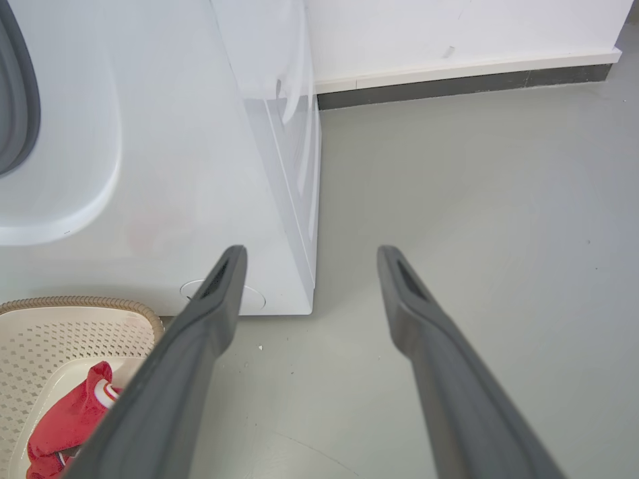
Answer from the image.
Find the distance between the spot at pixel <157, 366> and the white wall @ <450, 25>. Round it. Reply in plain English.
I'd say 85 cm.

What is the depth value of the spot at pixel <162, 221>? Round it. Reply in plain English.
That's 31 cm.

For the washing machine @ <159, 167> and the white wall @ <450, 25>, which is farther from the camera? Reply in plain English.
The white wall is further.

